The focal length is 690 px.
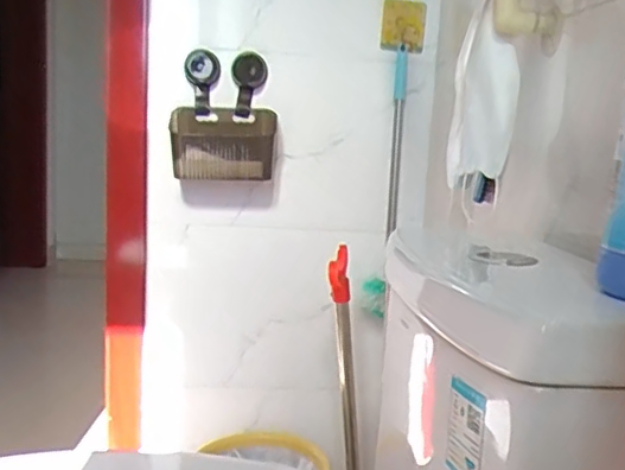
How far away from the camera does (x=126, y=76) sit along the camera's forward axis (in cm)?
113.5

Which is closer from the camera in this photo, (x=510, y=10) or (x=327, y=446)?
(x=510, y=10)

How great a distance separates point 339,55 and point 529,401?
940mm

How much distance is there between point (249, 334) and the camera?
1.29m

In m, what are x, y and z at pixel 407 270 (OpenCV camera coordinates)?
(0.094, 0.035, 0.683)

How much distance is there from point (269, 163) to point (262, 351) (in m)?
0.37

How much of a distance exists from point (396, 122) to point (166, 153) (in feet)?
1.35

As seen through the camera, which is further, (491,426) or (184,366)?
(184,366)

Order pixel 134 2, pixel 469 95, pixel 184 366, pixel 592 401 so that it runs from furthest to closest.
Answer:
1. pixel 184 366
2. pixel 134 2
3. pixel 469 95
4. pixel 592 401

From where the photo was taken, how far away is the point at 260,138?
1.16 meters

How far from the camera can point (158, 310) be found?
4.016 ft

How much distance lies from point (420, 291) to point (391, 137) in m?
0.64

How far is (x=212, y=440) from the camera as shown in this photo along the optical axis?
124.1 cm

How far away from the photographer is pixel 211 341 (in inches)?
49.98

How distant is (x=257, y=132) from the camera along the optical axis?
1174mm

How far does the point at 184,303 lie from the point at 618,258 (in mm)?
925

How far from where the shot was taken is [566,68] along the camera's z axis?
76.6cm

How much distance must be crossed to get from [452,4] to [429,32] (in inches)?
2.39

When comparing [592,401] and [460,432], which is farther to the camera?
[460,432]

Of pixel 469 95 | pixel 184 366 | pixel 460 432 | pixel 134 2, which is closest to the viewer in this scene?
pixel 460 432

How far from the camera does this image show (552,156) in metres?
0.80

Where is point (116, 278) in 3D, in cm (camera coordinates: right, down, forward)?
(-34.8, 7.7, 123.1)

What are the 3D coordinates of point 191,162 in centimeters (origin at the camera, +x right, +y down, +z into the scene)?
(-19.7, -11.9, 113.2)
